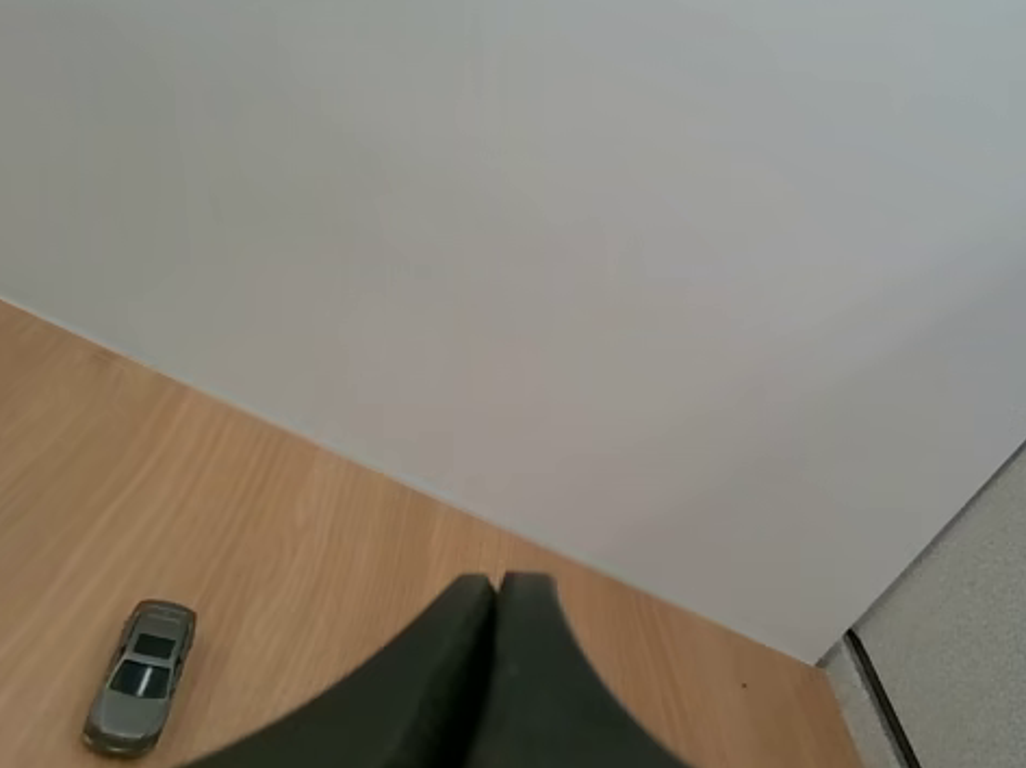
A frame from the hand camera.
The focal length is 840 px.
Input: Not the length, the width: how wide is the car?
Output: I'd put it at 2.4 centimeters.
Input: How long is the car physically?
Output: It's 6.1 centimeters long.
